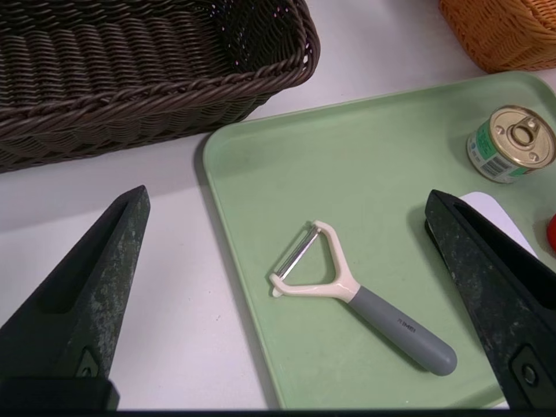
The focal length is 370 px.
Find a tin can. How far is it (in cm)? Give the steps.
Position in the image: (513, 143)
Opposite edges: (471, 162), (548, 124)
Size in pixels = √((548 - 471)² + (162 - 124)²) = 86 px
True size ≈ 7.4 cm
Depth = focal length × true size / size in pixels = 370 × 7.4 / 86 = 31.8 cm
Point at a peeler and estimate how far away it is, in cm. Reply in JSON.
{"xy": [345, 284], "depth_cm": 27.7}
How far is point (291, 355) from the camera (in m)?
0.265
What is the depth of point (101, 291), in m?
0.083
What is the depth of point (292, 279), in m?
0.286
